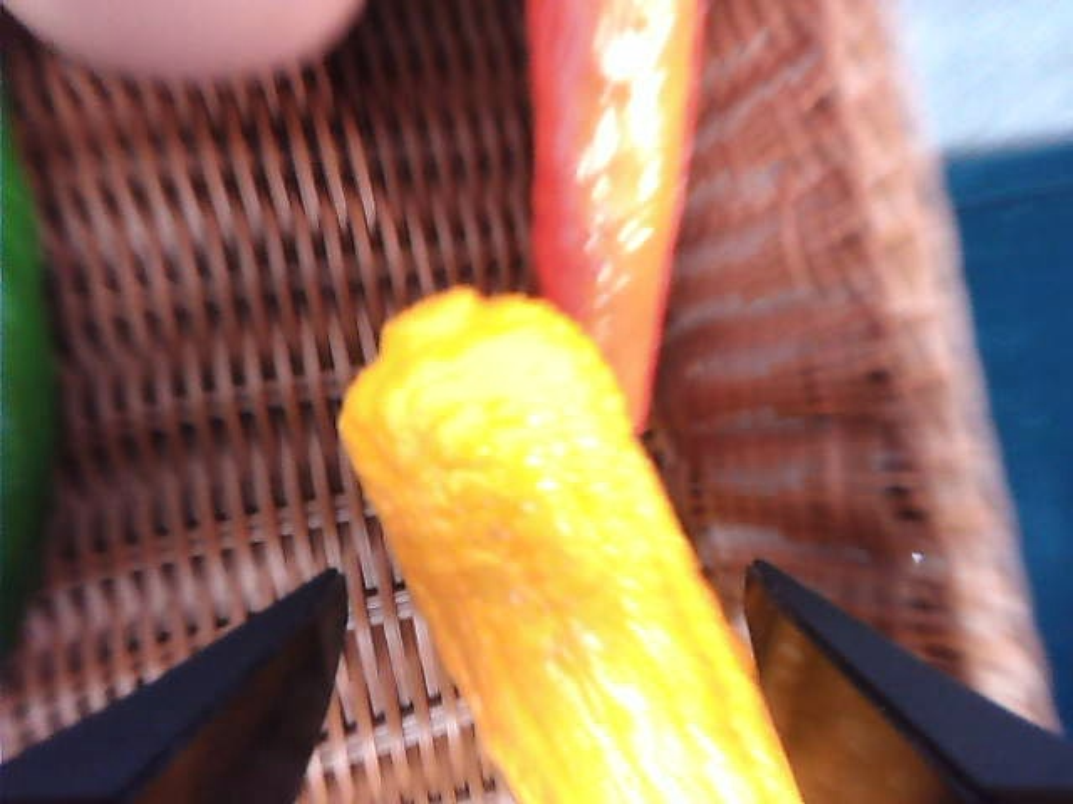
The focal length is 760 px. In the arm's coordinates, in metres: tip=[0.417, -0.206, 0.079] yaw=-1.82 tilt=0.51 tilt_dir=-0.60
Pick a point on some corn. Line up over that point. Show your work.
Corn: pixel (552, 587)
Where the gripper would land: (555, 585)
Error right in the image ≈ -0.002 m
Error up in the image ≈ 0.000 m
Image right, in the arm's axes = (cos(yaw), sin(yaw)) = (cos(-1.82), sin(-1.82)) = (-0.247, -0.969)
Image up, in the arm's axes = (-sin(yaw), cos(yaw)) = (0.969, -0.247)
Move = error right · image right + error up · image up = -0.002 · (-0.247, -0.969) + 0.000 · (0.969, -0.247) = (0.000, 0.002) m
Target = tip + move = (0.417, -0.206) + (0.000, 0.002) = (0.417, -0.204) m
Distance to move = √(0.000² + 0.002²) = 0.002 m
Lined up already (within 0.02 m)? 0.002 < 0.02, so yes
